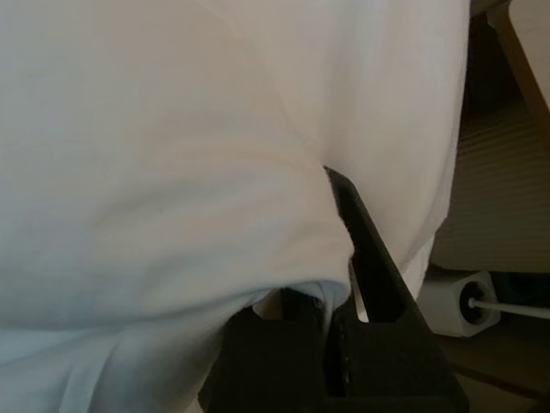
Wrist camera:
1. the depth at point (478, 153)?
0.671 meters
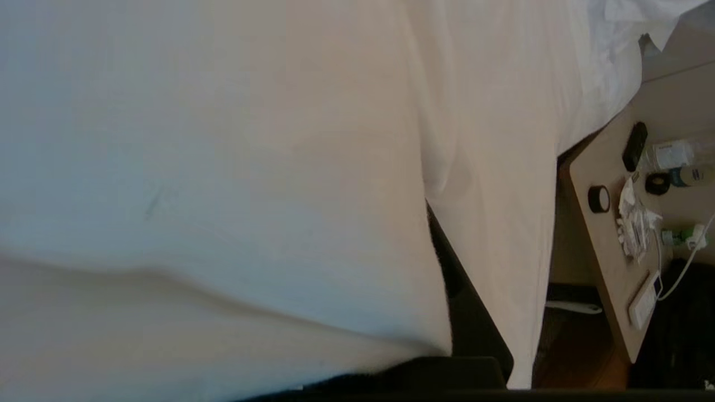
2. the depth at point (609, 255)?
0.739 meters
